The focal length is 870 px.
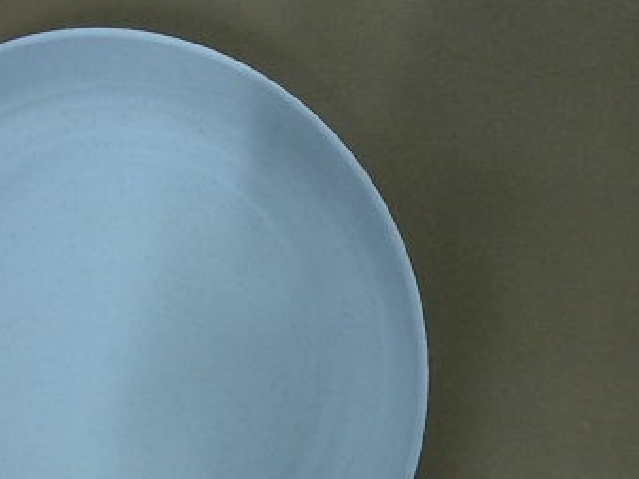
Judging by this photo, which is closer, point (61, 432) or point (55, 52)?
point (55, 52)

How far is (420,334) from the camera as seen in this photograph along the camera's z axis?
28.2cm

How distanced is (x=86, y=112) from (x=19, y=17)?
1.97 inches

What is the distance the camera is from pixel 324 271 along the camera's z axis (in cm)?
30.1

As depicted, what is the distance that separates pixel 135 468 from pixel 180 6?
168mm

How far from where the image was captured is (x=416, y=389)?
0.286 metres

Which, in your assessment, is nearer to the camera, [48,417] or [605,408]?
[605,408]

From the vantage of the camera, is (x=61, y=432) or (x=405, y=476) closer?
(x=405, y=476)

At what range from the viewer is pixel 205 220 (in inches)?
12.25

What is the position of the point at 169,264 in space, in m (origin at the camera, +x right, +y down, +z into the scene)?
(-0.054, 0.009, 0.314)

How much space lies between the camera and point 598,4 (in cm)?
29.6

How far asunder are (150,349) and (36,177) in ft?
0.244

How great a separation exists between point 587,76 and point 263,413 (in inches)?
6.37

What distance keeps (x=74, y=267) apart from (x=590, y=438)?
191 millimetres

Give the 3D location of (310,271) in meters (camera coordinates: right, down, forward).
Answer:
(-0.003, 0.011, 0.303)

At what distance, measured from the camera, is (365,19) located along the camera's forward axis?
1.010ft

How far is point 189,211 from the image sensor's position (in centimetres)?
31.2

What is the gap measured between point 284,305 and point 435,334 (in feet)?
0.177

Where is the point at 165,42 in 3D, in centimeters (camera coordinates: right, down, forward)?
(-5.1, -6.6, 29.0)

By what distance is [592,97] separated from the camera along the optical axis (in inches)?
11.70

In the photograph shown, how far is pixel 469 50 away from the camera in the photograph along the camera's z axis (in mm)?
303
